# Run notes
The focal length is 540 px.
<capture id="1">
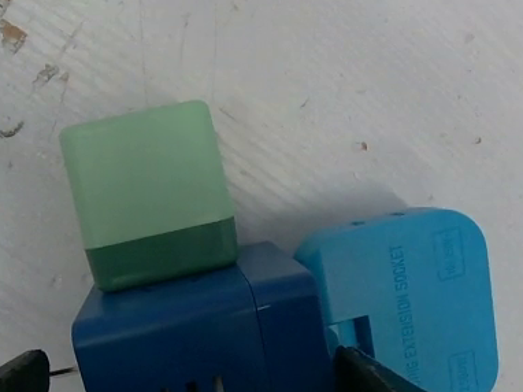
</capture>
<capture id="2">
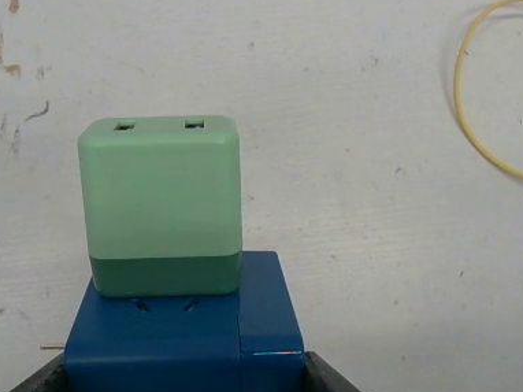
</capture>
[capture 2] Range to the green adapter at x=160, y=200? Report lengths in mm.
133 millimeters
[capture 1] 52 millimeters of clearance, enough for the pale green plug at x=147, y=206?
Yes
